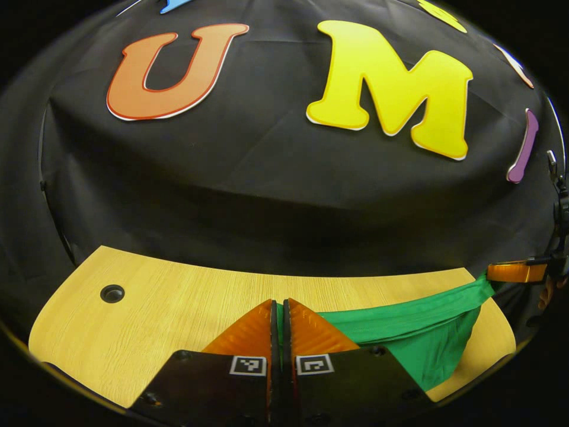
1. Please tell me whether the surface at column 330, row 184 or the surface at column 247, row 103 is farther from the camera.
The surface at column 330, row 184.
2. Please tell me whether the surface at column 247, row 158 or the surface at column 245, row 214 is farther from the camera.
The surface at column 245, row 214.
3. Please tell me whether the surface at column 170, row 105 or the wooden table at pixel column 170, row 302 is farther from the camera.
The wooden table at pixel column 170, row 302.
